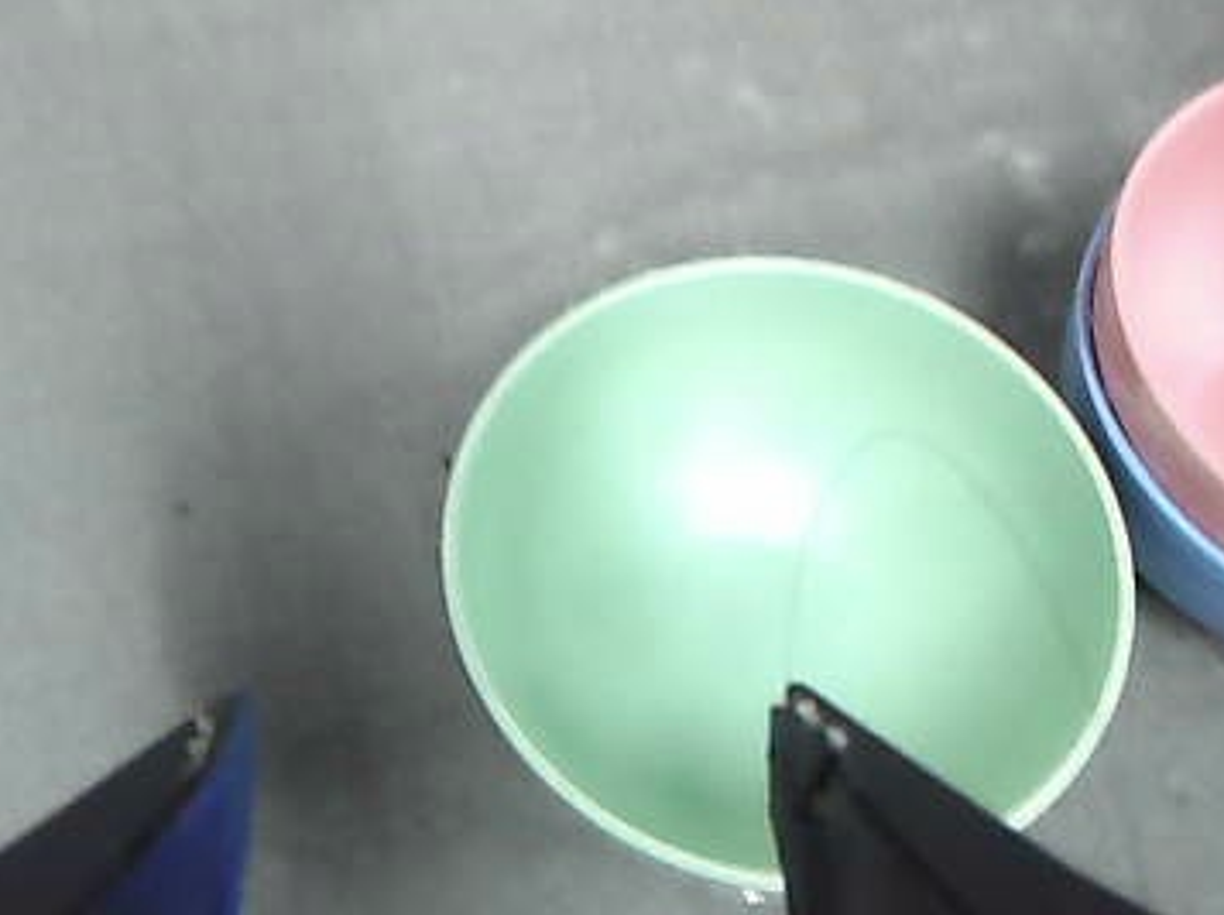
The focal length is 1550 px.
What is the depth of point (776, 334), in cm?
38.7
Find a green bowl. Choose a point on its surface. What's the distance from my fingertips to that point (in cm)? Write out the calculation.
Where the fingertips would meet: pixel (515, 741), depth ≈ 13.3 cm
Green bowl: pixel (783, 560), depth ≈ 41.1 cm
Ahead = object depth - fingertip depth = 41.1 - 13.3 = 27.8 cm
Right of the fingertips ≈ 7.1 cm
Down from the fingertips ≈ 0.8 cm
Distance = √(ahead² + right² + down²) = √(27.8² + 7.1² + 0.8²) = 28.7 cm
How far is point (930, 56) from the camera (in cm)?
50.0
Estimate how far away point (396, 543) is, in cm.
42.3
